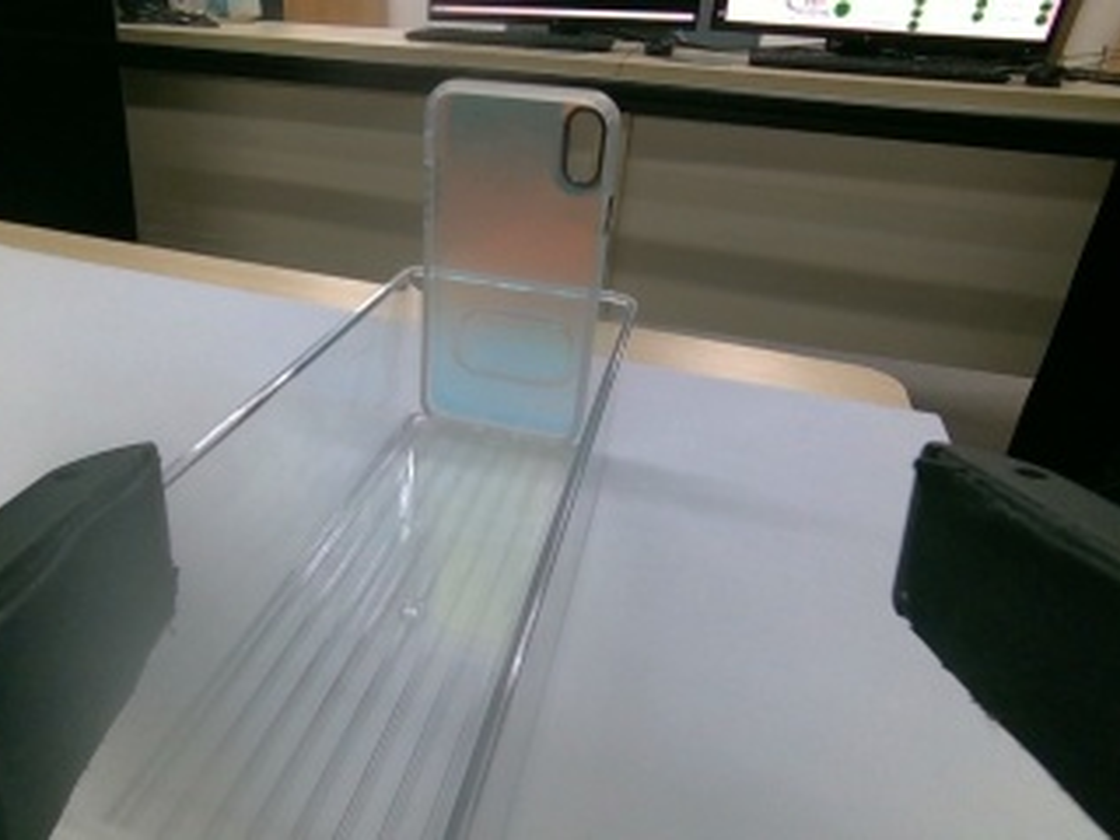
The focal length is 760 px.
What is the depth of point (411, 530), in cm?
28.8
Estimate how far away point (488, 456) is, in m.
0.330
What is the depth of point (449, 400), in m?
0.348
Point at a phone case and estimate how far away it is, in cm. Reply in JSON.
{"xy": [519, 138], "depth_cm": 28.4}
